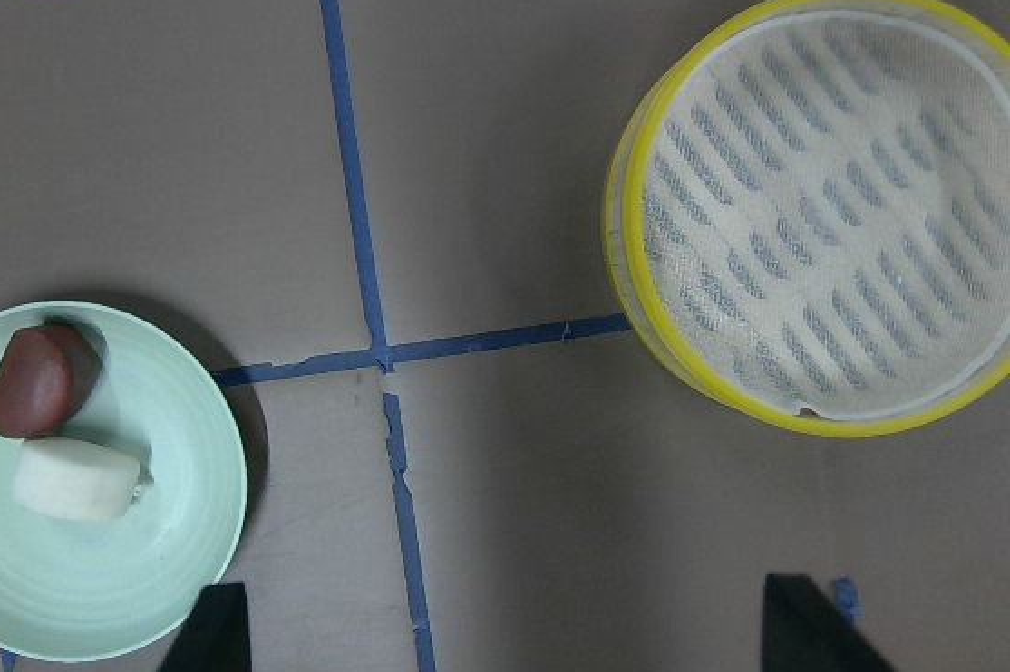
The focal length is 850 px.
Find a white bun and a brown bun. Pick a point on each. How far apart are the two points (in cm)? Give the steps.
White bun: pixel (77, 477), depth: about 46.2 cm
Brown bun: pixel (31, 379), depth: about 45.8 cm
Offset in the image plane: about 5.8 cm
Depth offset = 46.2 - 45.8 = 0.4 cm
Straight-line distance = sqrt(offset in the image plane^2 + depth offset^2) = sqrt(5.8^2 + 0.4^2) = 5.8 cm
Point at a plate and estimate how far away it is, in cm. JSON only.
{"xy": [66, 580], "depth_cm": 49.6}
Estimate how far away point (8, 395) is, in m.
0.459
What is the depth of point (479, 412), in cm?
49.0
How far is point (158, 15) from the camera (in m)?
0.470
